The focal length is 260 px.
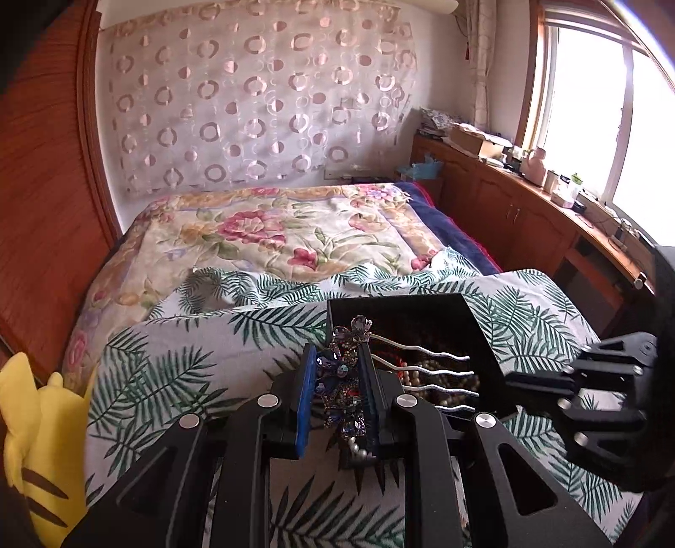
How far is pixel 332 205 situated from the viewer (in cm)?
112.4

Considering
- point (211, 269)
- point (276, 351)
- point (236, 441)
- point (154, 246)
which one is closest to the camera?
point (236, 441)

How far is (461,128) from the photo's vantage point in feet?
4.453

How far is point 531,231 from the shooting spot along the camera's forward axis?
3.568 feet

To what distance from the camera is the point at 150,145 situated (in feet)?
4.198

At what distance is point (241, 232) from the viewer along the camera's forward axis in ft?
2.969

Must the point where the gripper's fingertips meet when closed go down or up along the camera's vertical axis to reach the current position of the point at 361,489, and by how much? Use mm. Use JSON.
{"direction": "down", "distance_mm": 115}

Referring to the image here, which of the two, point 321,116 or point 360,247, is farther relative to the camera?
point 321,116

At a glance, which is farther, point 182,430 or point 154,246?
point 154,246

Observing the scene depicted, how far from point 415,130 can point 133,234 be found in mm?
2115

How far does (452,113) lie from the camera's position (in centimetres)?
171.5

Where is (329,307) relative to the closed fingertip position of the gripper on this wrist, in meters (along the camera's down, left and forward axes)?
(-0.018, 0.006, 0.073)

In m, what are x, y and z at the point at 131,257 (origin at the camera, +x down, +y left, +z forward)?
(-0.104, 0.713, 0.689)

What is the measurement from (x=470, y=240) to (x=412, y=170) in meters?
0.862

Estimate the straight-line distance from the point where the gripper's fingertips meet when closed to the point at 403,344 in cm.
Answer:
12.0

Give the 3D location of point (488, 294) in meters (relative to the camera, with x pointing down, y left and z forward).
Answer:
(0.010, -0.209, 0.315)

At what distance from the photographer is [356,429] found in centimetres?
11.5

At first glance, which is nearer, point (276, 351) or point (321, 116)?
point (276, 351)

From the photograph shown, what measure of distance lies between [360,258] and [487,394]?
68.3cm

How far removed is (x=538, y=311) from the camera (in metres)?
0.295

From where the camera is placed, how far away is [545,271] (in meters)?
1.040

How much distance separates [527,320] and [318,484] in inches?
12.59

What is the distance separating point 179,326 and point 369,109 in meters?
1.979

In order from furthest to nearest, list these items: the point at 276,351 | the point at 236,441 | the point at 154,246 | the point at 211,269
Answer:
the point at 154,246 > the point at 211,269 > the point at 276,351 > the point at 236,441

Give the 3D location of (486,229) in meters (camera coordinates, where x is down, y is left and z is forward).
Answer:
(-0.364, -0.935, 1.405)

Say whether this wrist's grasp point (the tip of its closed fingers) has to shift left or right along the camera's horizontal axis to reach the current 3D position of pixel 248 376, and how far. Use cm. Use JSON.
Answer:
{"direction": "left", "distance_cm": 7.9}

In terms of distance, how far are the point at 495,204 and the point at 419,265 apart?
36.98 inches
